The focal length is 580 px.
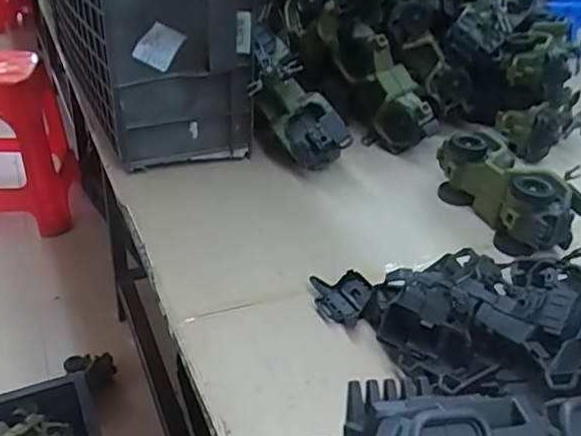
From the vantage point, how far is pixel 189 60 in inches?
28.44

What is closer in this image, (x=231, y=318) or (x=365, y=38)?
(x=231, y=318)

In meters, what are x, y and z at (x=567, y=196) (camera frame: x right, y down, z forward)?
(0.291, -0.023, 0.605)

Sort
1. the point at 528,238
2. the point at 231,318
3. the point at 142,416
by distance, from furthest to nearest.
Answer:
the point at 142,416 > the point at 528,238 > the point at 231,318

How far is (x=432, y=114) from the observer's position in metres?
0.826

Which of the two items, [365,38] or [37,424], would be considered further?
[365,38]

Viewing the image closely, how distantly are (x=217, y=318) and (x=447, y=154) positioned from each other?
38.0cm

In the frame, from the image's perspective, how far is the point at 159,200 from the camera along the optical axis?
76.2 cm

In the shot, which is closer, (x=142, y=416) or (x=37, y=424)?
(x=37, y=424)

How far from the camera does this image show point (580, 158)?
859mm

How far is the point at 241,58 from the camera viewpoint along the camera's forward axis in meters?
0.698

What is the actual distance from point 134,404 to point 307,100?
876 millimetres

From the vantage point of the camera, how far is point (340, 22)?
800mm

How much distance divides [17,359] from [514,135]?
4.561ft

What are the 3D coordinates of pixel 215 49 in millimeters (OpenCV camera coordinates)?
(-85, -190, 655)

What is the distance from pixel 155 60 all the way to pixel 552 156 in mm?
587

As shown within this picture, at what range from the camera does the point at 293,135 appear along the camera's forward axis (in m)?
0.735

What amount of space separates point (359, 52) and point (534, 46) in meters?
0.259

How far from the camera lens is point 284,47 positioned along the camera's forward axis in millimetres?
755

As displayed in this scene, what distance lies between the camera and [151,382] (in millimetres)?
1345

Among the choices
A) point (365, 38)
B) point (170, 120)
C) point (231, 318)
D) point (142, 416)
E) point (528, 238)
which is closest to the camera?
point (231, 318)

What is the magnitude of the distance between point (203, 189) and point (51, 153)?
1.216 metres

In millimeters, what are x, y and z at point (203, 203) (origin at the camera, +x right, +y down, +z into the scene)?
(-116, -19, 771)
